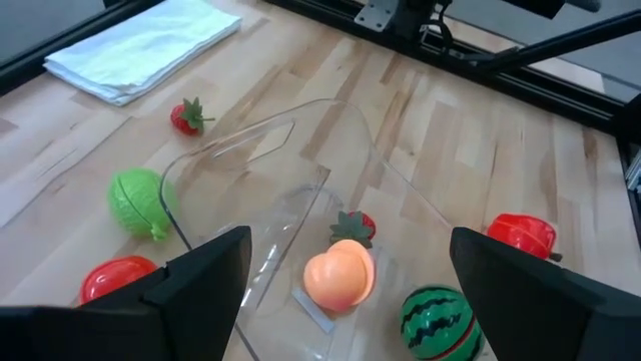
Operator: Which would the camera see as farther away: the small strawberry at column 353, row 225 or point column 612, row 187?
Robot: point column 612, row 187
Operator: Given the watermelon at column 440, row 320 and point column 459, row 141, return the one farther from the camera.
Robot: point column 459, row 141
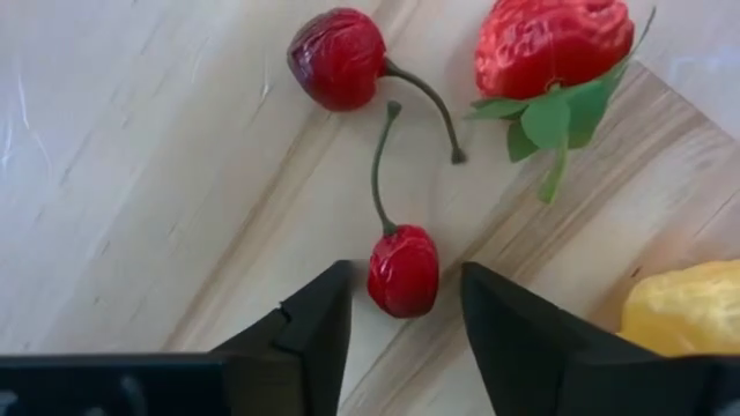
Operator: Which would the camera see as farther away: the strawberry at column 553, row 46 or point column 195, row 250?
Robot: point column 195, row 250
